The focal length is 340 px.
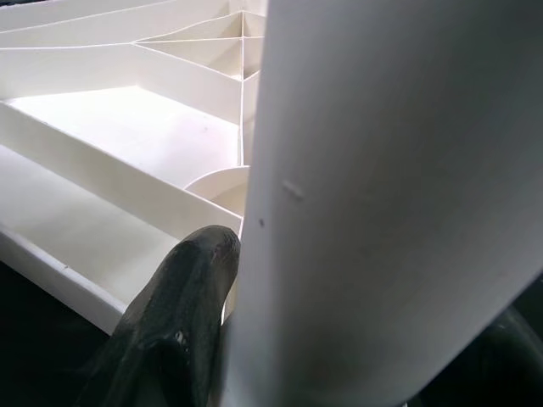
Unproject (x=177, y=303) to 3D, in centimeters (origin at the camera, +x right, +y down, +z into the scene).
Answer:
(-1.6, 1.8, 6.1)

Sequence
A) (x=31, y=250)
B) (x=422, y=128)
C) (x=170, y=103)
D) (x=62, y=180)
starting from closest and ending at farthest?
(x=422, y=128) → (x=31, y=250) → (x=62, y=180) → (x=170, y=103)

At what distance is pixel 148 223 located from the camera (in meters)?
0.139

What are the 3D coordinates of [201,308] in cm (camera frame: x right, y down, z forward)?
(-1.3, 2.0, 6.3)

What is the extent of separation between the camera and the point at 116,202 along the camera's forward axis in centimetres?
14.7

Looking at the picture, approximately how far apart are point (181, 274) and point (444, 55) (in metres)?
0.056

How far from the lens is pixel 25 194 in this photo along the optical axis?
0.565 feet

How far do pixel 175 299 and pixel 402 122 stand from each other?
1.86 inches

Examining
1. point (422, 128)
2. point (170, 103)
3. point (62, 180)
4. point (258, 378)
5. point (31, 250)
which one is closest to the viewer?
point (422, 128)

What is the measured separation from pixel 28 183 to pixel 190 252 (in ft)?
0.477

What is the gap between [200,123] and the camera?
0.720ft

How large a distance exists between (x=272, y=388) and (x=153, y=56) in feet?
0.736

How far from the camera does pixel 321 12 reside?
4.7cm

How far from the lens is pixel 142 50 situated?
0.230 metres

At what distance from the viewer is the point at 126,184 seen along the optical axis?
139 millimetres

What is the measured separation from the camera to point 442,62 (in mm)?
40

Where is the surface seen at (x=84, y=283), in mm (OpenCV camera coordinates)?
(-59, 27, 109)

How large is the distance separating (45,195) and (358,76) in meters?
0.168

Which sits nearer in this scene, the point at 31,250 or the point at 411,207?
the point at 411,207

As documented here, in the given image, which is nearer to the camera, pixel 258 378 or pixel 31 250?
pixel 258 378

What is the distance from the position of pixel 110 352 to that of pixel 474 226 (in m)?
0.060

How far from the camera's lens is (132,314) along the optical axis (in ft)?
0.202
